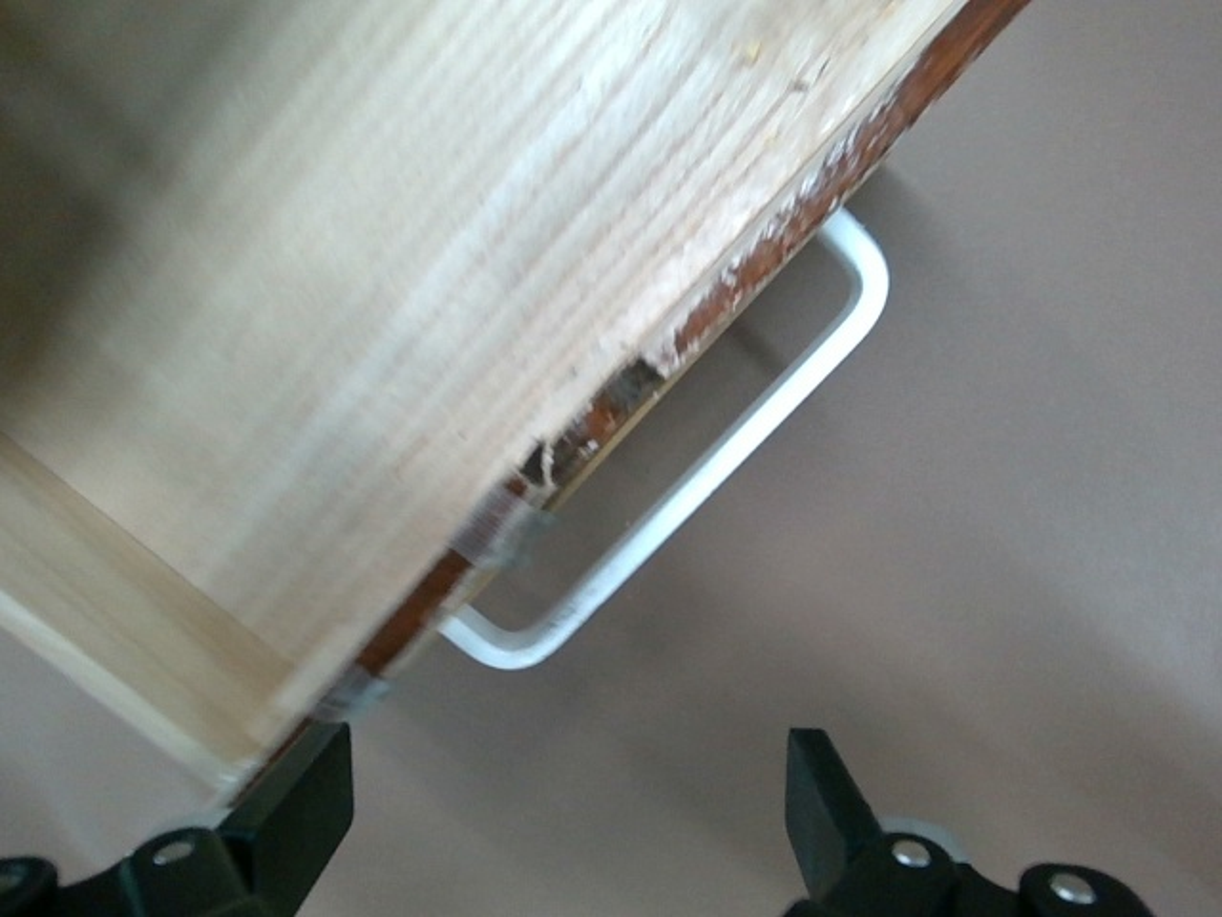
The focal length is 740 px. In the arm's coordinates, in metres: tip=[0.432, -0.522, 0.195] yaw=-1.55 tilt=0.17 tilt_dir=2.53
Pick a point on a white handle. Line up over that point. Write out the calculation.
White handle: at (499, 648)
Going straight down, the gripper lands at: (638, 499)
Error right in the picture ≈ -0.033 m
Error up in the picture ≈ -0.008 m
Picture right, in the arm's axes = (cos(yaw), sin(yaw)) = (cos(-1.55), sin(-1.55)) = (0.021, -1.000)
Picture up, in the arm's axes = (-sin(yaw), cos(yaw)) = (1.000, 0.021)
Move = error right * picture right + error up * picture up = -0.033 * (0.021, -1.000) + (-0.008) * (1.000, 0.021) = (-0.009, 0.033) m
Target = tip + move = (0.432, -0.522) + (-0.009, 0.033) = (0.423, -0.489) m
Distance to move = sqrt((-0.009)^2 + 0.033^2) = 0.034 m
Lined up before the move (within 0.02 m)? 0.034 >= 0.02, so no
